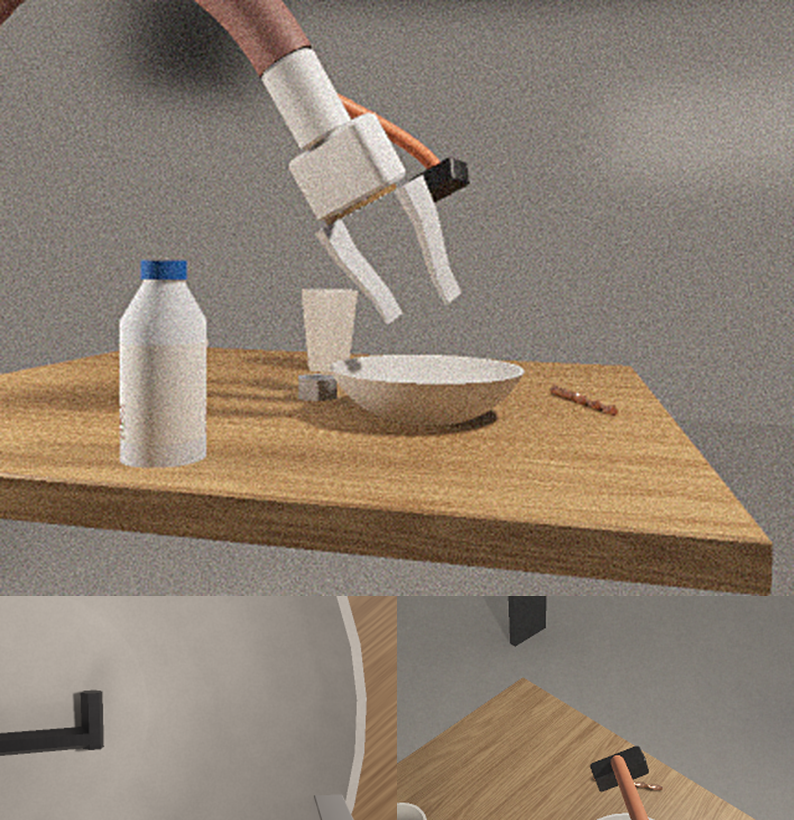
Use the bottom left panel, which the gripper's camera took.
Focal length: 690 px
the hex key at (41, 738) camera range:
19.1 cm.
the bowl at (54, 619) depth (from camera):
19.2 cm.
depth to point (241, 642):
20.0 cm.
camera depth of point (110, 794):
20.7 cm.
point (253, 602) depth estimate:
19.3 cm.
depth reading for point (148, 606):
20.0 cm.
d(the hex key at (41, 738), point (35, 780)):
1.5 cm.
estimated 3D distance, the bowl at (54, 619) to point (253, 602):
5.6 cm.
